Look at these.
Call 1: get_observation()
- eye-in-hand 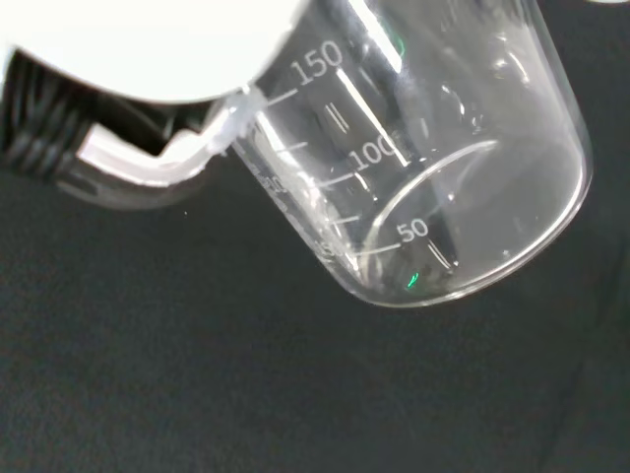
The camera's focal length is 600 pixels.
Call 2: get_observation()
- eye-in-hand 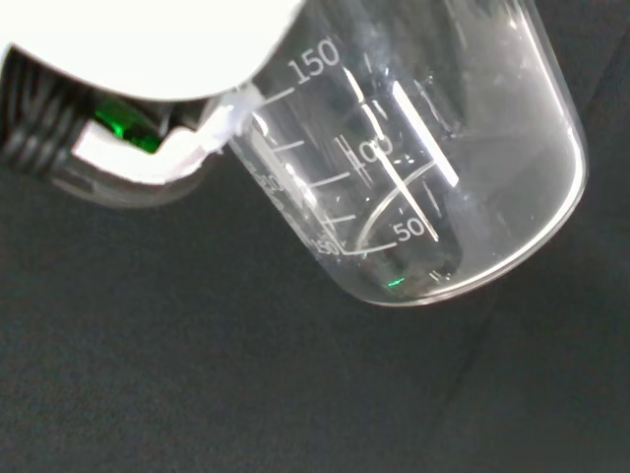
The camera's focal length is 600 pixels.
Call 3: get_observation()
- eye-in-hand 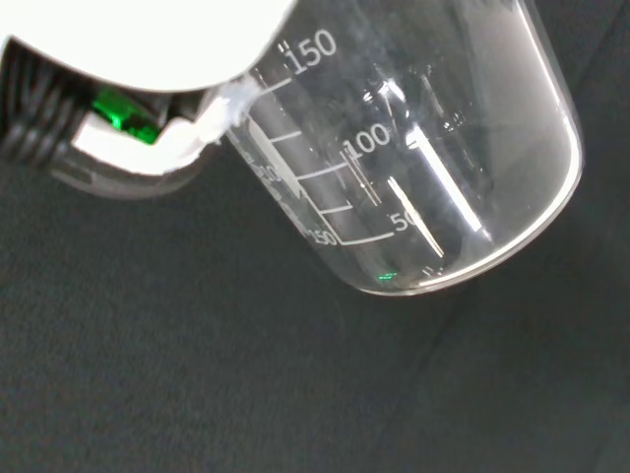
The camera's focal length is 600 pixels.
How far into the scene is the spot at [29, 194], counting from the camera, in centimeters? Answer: 24
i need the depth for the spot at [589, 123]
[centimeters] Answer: 38
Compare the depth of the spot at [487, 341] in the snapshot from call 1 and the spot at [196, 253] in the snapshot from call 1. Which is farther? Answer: spot at [487, 341] in the snapshot from call 1
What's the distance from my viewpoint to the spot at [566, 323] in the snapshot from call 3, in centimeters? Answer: 42
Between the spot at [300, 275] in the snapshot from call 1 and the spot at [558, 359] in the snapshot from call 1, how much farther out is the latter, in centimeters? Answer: 4
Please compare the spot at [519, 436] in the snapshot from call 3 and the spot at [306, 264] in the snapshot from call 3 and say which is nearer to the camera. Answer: spot at [306, 264] in the snapshot from call 3
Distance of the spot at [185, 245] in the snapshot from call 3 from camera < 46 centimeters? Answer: yes
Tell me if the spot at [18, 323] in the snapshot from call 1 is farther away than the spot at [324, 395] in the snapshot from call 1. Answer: no
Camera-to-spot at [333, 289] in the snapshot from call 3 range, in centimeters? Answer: 32
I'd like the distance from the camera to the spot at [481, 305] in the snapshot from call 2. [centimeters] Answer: 34
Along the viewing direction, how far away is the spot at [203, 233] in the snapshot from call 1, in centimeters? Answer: 25
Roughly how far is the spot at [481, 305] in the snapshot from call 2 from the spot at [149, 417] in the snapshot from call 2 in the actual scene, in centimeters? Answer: 18
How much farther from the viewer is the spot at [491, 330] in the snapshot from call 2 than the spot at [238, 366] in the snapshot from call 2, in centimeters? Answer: 7
